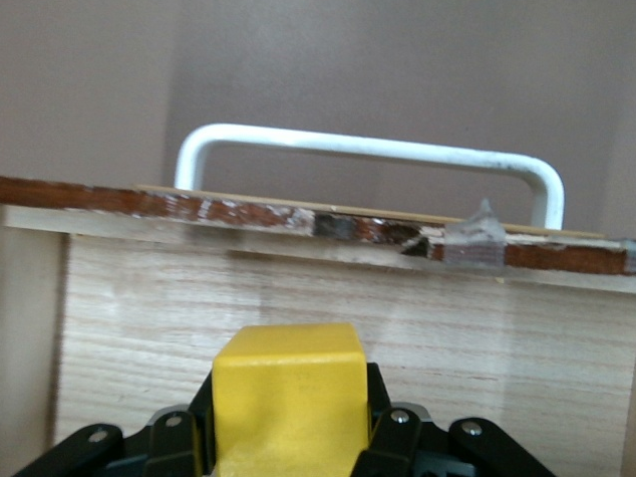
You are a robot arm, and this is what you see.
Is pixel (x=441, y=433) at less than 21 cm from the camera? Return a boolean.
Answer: true
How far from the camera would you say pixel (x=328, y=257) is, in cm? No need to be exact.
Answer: Estimated at 16 cm.
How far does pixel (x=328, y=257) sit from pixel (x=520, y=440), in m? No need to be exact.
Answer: Just about 0.15 m.
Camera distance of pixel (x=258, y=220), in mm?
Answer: It's roughly 130 mm from the lens.
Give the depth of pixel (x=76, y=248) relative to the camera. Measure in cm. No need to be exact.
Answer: 20 cm, roughly.
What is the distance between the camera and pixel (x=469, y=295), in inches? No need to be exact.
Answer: About 8 in.
